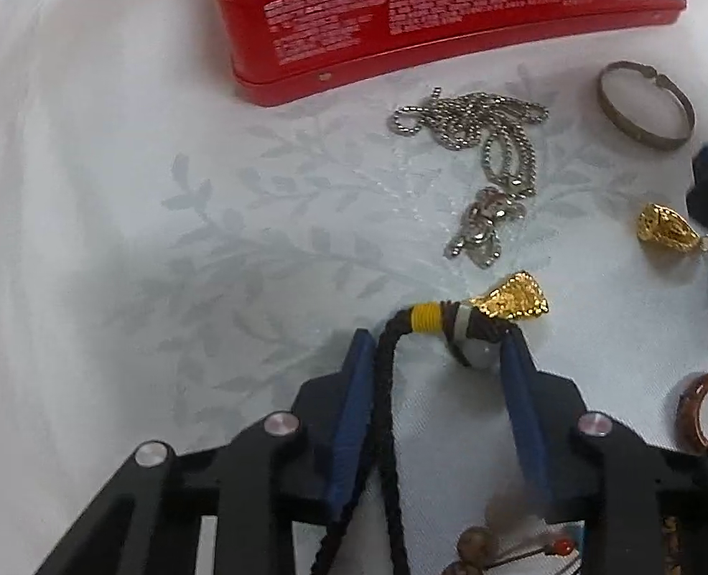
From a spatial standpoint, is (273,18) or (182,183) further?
(182,183)

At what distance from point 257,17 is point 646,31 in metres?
0.20

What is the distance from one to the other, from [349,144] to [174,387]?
4.09 inches

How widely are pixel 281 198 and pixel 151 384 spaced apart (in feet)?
0.26

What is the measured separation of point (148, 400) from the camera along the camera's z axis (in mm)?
131

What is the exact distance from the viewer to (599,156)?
0.14 m

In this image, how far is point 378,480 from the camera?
0.12 metres

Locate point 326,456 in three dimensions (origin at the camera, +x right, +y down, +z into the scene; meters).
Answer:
(-0.006, 0.032, 0.079)

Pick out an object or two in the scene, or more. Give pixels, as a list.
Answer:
- metal bangle [645,118]
- black braided cord [385,431]
- silver chain [494,139]

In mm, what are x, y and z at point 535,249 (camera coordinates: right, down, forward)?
(58, -12, 133)

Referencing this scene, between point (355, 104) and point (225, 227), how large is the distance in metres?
0.07

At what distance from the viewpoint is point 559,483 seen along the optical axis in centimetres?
6.6

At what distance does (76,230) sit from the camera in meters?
0.16

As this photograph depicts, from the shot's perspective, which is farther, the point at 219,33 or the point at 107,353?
the point at 219,33

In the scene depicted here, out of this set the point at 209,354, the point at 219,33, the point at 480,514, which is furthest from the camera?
the point at 219,33

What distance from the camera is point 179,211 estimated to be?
153 millimetres

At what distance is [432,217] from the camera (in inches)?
5.55

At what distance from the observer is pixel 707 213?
98mm
